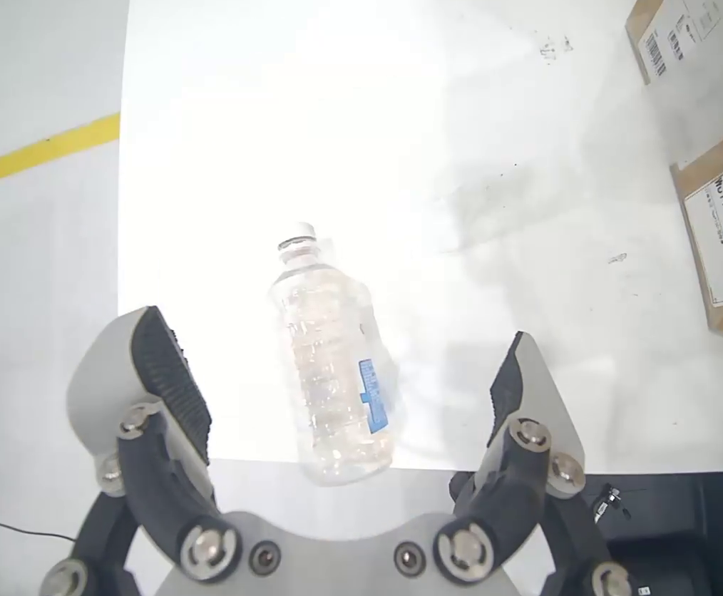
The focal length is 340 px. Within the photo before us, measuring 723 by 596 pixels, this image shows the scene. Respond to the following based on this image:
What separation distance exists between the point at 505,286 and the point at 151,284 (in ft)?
1.044

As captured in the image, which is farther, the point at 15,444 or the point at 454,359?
the point at 15,444

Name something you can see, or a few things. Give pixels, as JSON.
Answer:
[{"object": "clear plastic bottle", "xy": [332, 361]}]

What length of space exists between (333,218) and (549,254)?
168 mm

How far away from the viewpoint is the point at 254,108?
1.035ft

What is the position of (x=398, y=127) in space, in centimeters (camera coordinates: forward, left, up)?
(28.7, -3.1, 13.9)

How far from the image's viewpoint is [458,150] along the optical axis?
0.275 metres

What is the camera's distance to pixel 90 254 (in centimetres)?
108.0

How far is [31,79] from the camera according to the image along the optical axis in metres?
1.222

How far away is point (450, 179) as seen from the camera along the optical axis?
0.902ft

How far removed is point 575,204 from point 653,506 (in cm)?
57.1

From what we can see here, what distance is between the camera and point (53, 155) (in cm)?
115.7

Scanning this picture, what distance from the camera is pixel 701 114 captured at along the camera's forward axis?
0.684 feet

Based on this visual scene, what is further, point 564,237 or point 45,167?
point 45,167

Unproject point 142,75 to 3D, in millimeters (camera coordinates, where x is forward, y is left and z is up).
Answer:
(347, 232, 237)

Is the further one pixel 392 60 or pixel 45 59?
pixel 45 59

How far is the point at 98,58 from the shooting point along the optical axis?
115.6 cm

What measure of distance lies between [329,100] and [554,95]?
7.04 inches
